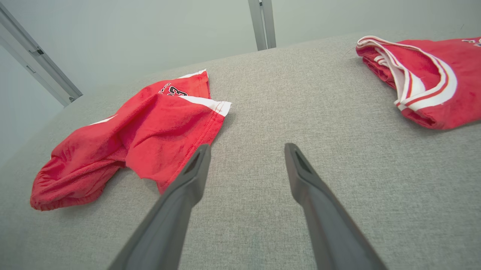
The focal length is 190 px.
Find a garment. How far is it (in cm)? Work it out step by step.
Position in the image: (147, 139)
Edges: (41, 209), (215, 101)
Size in pixels = √((215 - 41)² + (209 - 101)²) = 205 px
Real size ≈ 24.9 cm
Depth = focal length · real size / size in pixels = 190 · 24.9 / 205 = 23.1 cm
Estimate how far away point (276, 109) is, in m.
0.263
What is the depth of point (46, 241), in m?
0.231
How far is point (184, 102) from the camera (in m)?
0.242
